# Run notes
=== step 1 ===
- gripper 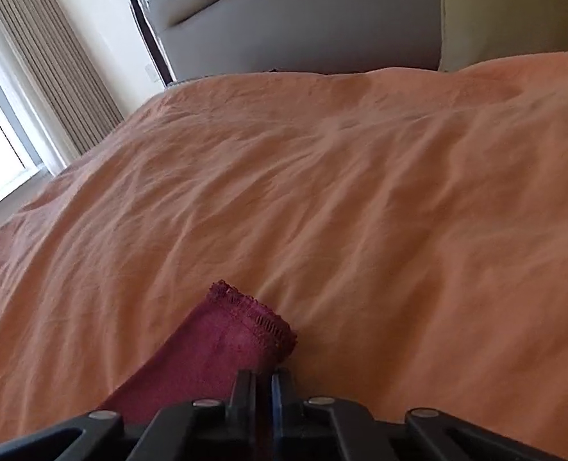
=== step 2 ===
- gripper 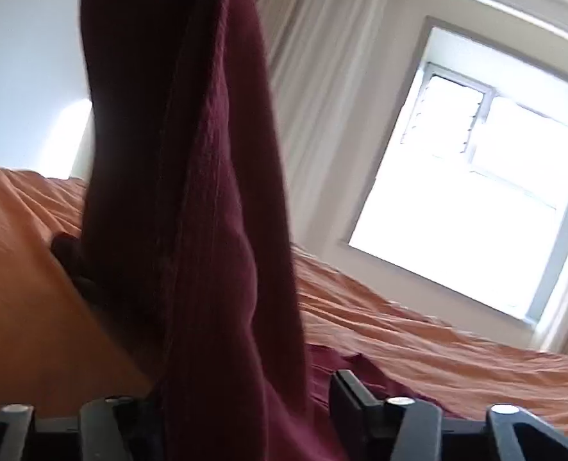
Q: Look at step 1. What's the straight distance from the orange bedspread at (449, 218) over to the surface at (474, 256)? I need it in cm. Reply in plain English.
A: Around 2.9 centimeters.
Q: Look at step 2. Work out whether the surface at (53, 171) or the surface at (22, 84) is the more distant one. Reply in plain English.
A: The surface at (53, 171) lies farther out.
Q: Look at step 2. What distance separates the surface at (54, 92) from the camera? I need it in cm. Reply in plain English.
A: Close to 205.2 centimeters.
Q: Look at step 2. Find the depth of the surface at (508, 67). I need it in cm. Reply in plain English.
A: The depth is 308.5 centimeters.
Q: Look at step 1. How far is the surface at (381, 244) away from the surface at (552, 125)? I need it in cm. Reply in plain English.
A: ~11.8 centimeters
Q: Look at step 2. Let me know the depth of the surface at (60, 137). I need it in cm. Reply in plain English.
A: The depth is 222.5 centimeters.
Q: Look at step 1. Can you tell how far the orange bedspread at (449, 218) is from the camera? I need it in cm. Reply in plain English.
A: Somewhere near 20.7 centimeters.
